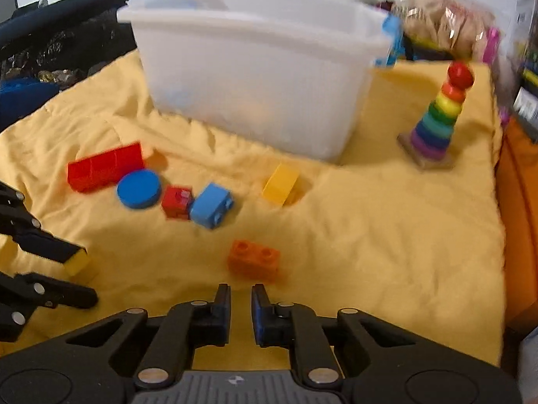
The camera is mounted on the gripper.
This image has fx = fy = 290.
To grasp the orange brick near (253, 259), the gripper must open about 3.3 centimeters.
